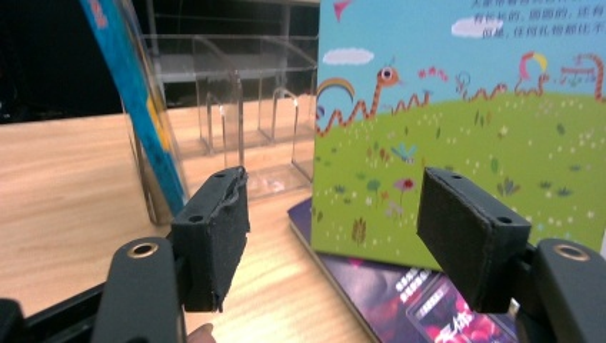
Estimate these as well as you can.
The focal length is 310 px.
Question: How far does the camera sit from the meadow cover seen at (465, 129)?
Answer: around 19.5 centimeters

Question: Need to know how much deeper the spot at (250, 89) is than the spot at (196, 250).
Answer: around 30.8 centimeters

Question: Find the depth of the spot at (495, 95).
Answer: around 18.6 centimeters

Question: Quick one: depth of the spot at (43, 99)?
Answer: around 157.2 centimeters

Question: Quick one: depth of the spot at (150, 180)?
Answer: around 23.6 centimeters

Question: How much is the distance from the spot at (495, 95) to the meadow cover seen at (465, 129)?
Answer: around 2.5 centimeters

